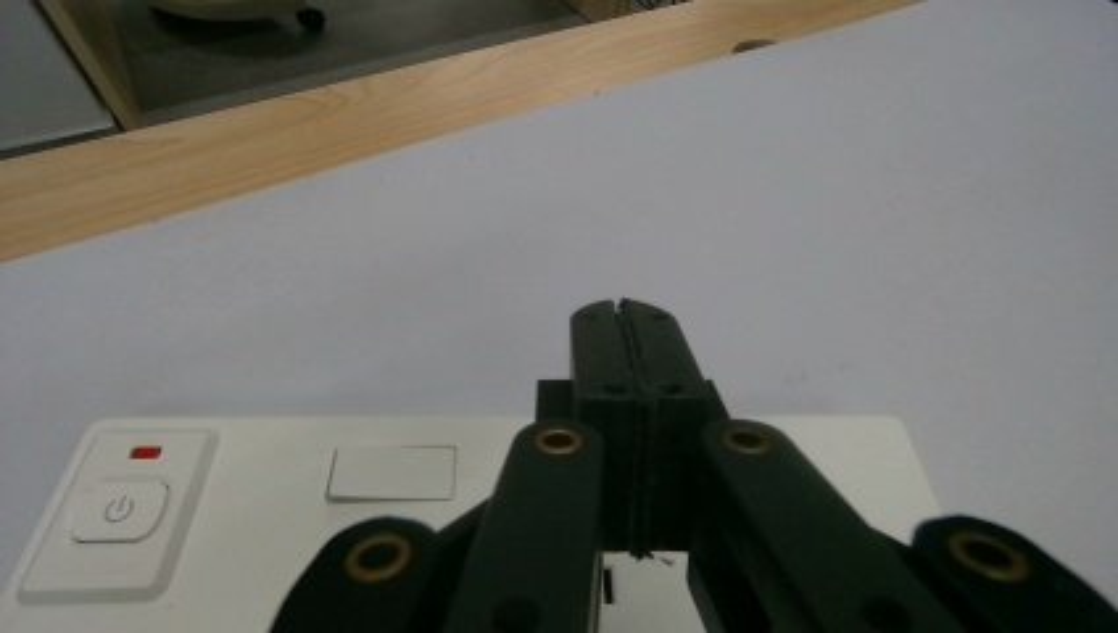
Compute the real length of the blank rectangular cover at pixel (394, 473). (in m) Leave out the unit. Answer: 0.03
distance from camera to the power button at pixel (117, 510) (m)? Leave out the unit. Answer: 0.13
